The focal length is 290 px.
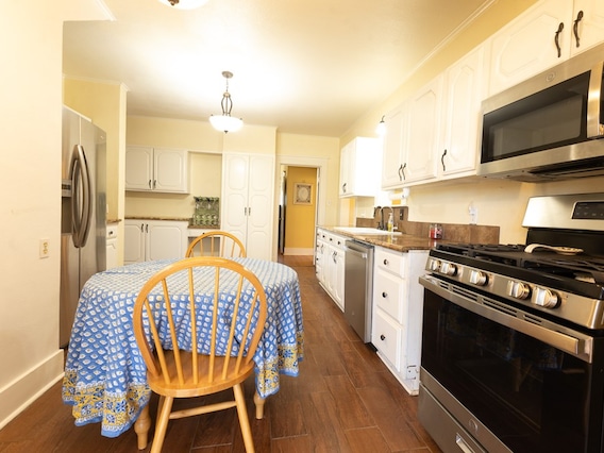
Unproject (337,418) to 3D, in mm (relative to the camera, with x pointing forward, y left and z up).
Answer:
(1566, -200, -1055)

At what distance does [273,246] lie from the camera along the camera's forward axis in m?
5.18

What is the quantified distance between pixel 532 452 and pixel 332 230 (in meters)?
2.76

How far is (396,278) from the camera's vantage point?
1924 millimetres

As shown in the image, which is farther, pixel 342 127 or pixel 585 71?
pixel 342 127

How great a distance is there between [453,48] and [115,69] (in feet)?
11.3

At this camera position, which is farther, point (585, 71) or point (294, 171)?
point (294, 171)

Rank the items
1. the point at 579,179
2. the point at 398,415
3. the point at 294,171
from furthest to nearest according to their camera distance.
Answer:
the point at 294,171 > the point at 398,415 > the point at 579,179

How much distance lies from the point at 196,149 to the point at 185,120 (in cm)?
49

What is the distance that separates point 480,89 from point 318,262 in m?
3.08

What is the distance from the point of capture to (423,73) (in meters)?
2.75

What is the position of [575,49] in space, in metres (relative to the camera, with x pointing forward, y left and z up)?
(1.12, -1.12, 0.72)

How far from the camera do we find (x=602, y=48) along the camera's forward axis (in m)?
0.97

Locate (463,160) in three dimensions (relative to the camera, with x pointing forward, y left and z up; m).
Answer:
(1.73, -1.00, 0.41)

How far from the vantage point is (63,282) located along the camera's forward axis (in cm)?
222

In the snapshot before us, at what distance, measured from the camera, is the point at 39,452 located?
135 centimetres

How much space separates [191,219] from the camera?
5.15 m

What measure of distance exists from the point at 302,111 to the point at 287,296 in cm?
344

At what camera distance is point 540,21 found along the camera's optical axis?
1264 millimetres

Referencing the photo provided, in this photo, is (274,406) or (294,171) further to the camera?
(294,171)

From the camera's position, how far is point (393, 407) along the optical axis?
1651mm

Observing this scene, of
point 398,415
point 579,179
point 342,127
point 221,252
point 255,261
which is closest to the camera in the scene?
point 579,179

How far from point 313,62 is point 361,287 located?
223 centimetres
